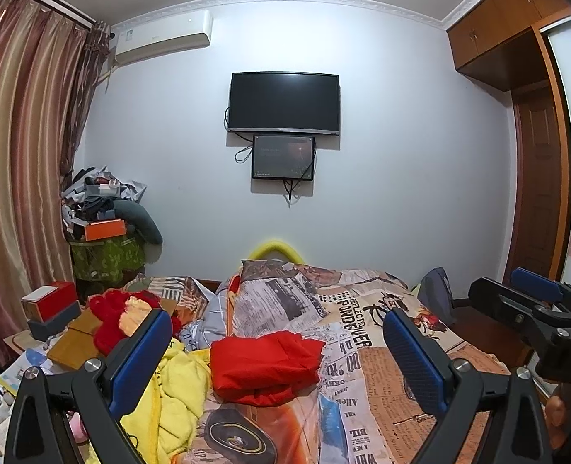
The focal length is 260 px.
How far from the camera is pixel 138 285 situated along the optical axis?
1.089 m

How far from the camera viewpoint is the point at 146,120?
1.558 metres

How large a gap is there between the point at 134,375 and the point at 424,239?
1984 mm

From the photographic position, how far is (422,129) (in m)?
1.560

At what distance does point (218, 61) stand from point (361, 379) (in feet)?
6.395

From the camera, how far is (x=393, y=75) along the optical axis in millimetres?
1483

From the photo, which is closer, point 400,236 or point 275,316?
point 275,316

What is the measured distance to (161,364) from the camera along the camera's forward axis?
0.453m

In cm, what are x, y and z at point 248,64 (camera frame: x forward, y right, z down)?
(148.9, -24.8, -116.7)

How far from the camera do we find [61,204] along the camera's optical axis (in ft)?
4.079

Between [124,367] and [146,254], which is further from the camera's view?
[146,254]

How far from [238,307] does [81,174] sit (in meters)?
1.748

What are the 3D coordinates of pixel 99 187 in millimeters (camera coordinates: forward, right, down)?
(1340, -1225, -306)

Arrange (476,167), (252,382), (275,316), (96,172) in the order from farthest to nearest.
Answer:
(476,167), (96,172), (275,316), (252,382)

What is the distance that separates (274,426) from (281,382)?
9.9 cm

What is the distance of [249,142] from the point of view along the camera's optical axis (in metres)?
1.604

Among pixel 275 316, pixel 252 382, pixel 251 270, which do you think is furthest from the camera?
pixel 251 270

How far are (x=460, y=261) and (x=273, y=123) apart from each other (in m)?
1.815

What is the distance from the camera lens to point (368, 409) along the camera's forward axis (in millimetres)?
378

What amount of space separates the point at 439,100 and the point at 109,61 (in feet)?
8.916

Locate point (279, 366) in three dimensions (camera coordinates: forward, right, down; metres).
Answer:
(0.459, -0.010, 0.268)

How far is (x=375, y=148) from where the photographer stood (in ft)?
5.248
